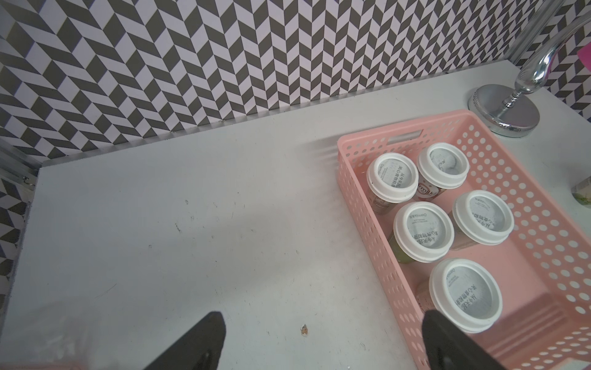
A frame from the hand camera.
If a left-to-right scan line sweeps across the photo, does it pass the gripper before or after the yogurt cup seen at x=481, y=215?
Before
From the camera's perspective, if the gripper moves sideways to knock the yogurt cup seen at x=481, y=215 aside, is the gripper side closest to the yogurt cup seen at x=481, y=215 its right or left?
Right
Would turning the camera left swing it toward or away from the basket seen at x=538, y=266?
Away from
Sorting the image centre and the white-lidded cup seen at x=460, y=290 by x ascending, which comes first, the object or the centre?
The centre
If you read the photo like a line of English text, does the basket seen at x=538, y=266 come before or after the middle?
After
